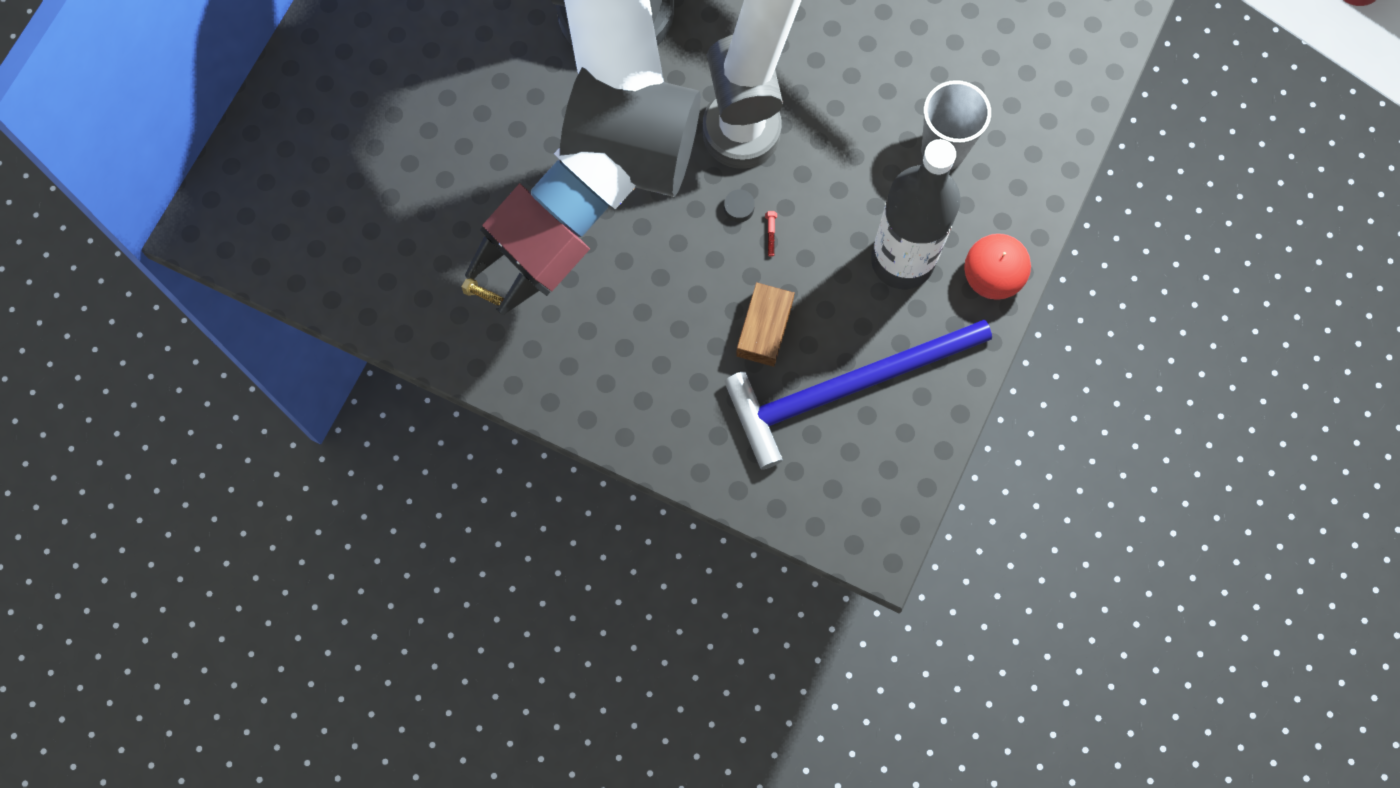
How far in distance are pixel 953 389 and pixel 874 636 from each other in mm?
956

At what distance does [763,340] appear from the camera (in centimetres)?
180.2

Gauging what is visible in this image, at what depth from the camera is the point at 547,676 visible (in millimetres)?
2664

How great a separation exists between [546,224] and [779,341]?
0.337m

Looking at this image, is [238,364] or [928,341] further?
[238,364]

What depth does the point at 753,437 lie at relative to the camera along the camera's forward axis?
5.846 ft

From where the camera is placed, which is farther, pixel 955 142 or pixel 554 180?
pixel 955 142

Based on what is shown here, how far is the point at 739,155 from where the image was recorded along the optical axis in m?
1.862

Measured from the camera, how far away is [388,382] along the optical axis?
9.189 ft

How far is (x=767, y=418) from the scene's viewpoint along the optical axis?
1.788m

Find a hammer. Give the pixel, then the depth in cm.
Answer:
(838, 387), 179.6 cm

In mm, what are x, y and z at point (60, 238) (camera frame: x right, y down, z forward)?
(-1160, -282, 2873)

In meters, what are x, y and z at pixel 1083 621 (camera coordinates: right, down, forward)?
(0.651, 0.386, 2.688)

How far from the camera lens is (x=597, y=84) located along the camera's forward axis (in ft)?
5.149

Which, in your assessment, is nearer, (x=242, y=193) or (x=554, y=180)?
(x=554, y=180)

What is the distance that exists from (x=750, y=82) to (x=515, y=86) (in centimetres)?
34.8

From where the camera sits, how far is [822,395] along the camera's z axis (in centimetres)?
179.4

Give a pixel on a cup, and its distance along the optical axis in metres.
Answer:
[955, 117], 1.869 metres

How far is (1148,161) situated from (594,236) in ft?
4.688
